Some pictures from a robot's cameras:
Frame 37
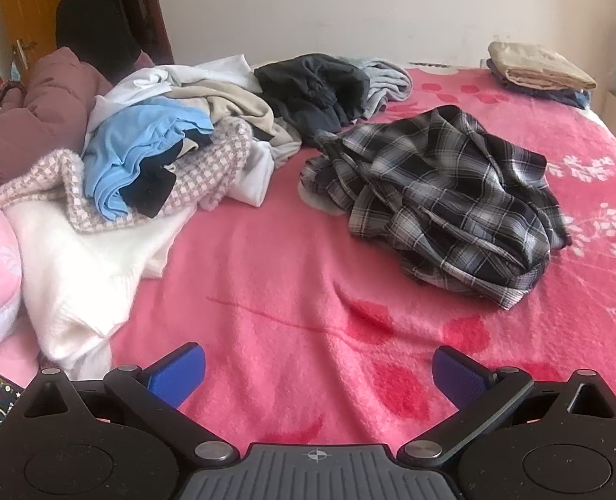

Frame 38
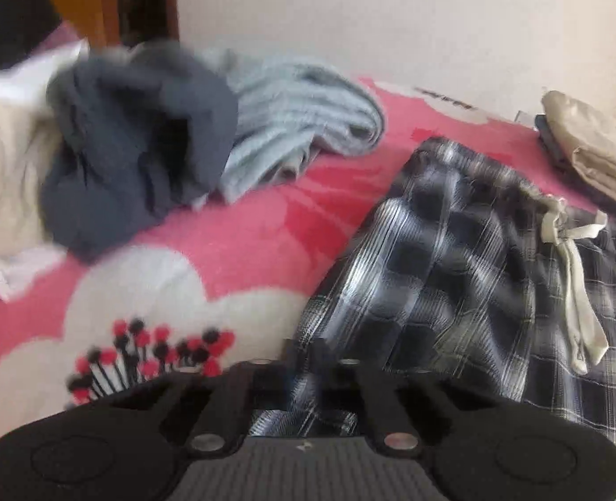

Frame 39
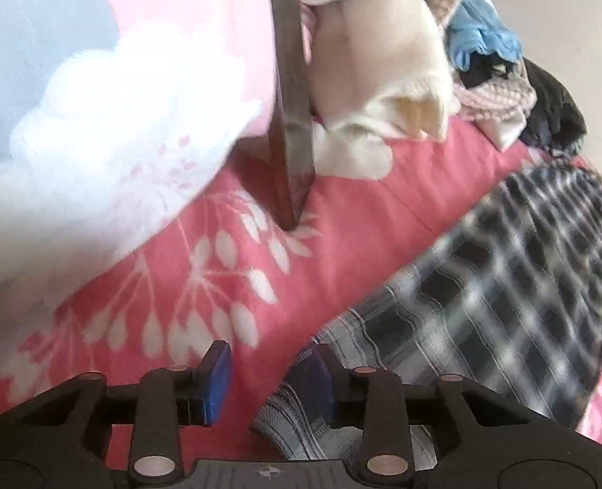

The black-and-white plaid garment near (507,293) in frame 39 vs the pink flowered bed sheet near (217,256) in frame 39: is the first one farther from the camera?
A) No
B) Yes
B) Yes
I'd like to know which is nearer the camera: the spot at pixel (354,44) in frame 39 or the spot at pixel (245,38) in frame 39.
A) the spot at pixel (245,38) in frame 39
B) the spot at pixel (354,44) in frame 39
A) the spot at pixel (245,38) in frame 39
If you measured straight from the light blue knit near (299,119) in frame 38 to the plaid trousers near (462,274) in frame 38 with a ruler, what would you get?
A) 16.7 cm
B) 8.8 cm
A) 16.7 cm
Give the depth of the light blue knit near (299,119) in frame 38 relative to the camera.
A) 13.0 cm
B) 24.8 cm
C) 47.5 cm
B) 24.8 cm
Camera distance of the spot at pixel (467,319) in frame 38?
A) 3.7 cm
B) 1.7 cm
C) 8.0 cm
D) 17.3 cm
D) 17.3 cm
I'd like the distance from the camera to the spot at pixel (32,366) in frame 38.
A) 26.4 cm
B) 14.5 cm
B) 14.5 cm
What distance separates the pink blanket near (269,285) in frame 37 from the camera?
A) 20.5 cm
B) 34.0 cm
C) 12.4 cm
B) 34.0 cm
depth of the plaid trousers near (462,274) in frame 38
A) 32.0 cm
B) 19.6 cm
B) 19.6 cm
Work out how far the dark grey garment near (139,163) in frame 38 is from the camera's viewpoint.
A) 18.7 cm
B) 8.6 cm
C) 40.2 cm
A) 18.7 cm
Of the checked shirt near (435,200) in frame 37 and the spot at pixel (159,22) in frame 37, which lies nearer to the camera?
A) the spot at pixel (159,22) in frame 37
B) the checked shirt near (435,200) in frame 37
B) the checked shirt near (435,200) in frame 37
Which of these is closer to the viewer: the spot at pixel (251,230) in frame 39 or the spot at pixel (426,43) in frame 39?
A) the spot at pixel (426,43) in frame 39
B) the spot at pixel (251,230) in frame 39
B) the spot at pixel (251,230) in frame 39
